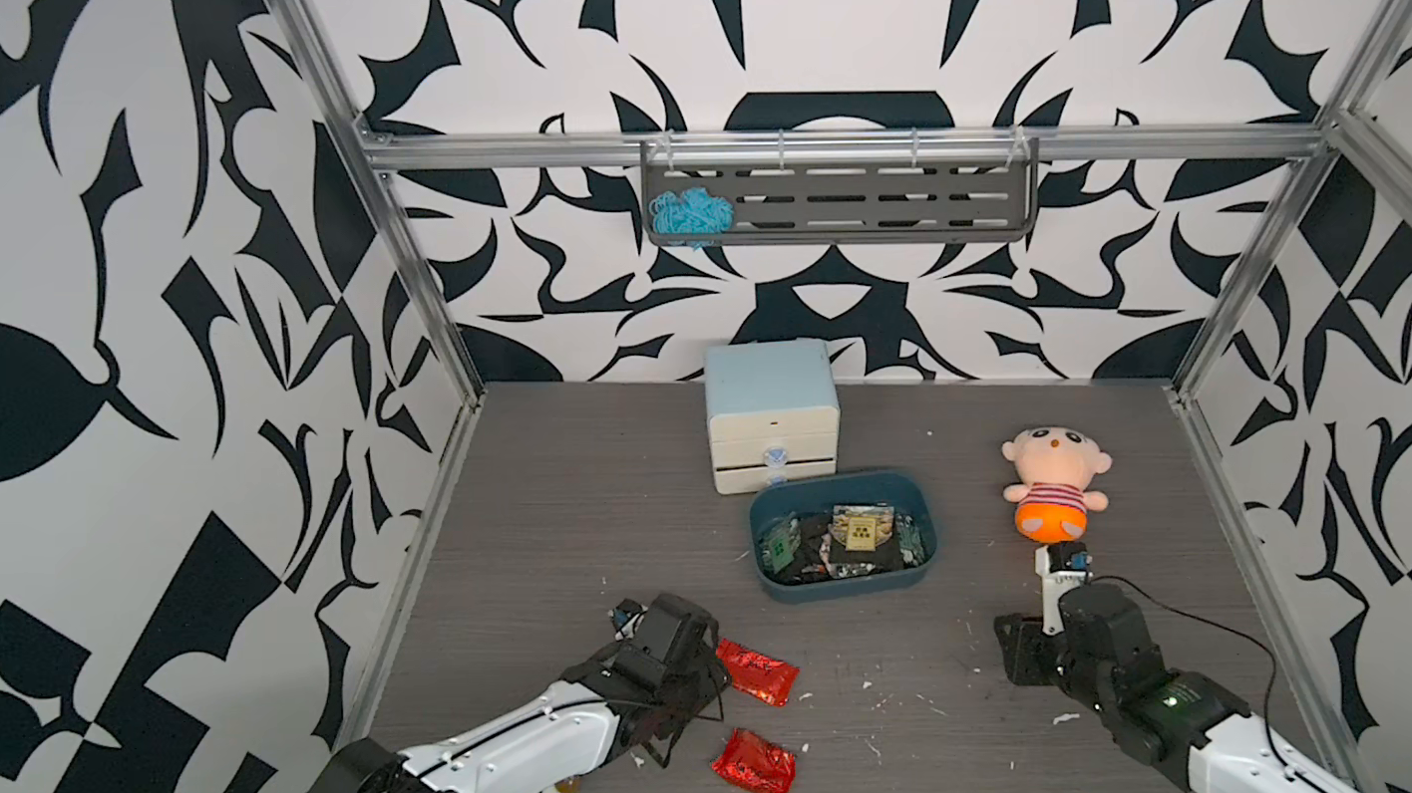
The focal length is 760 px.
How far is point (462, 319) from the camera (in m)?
1.16
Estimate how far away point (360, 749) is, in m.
0.47
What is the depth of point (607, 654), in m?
0.71
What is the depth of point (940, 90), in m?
0.91
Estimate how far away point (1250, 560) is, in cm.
107.4
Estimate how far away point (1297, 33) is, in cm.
85.8
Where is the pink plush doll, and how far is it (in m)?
(1054, 498), 1.011 m
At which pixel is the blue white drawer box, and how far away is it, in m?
(775, 410), 0.984 m
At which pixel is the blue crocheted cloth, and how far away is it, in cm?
(694, 214), 92.5 cm
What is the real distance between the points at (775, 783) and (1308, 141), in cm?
99.9
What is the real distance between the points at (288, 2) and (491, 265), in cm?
37.0
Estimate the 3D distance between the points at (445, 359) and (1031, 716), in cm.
98.8
